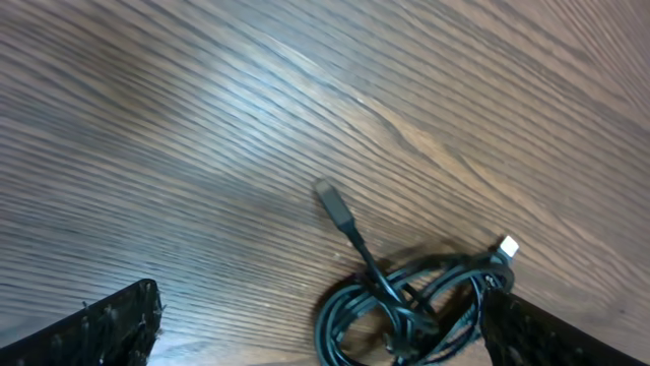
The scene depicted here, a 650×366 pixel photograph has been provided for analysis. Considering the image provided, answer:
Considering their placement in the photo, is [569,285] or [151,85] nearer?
[151,85]

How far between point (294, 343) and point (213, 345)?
0.049 metres

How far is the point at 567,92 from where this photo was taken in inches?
10.17

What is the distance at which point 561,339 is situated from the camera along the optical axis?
2.59 inches

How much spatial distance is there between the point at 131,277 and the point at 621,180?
0.419 m

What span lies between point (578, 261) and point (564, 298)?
0.039 metres

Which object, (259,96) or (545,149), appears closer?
(259,96)

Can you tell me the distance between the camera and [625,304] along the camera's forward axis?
38.2 cm

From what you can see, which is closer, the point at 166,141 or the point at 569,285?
the point at 166,141

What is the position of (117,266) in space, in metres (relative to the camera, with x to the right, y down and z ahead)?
(-0.101, 0.040, 0.158)

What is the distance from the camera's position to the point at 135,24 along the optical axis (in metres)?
0.139

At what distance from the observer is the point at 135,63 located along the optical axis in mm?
142

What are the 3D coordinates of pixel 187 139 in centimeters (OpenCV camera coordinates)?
(-6.6, -2.1, 15.7)

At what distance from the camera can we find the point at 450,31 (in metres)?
0.203

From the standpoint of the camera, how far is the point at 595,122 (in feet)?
0.926

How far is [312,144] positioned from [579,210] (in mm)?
274

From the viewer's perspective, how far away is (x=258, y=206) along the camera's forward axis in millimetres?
179
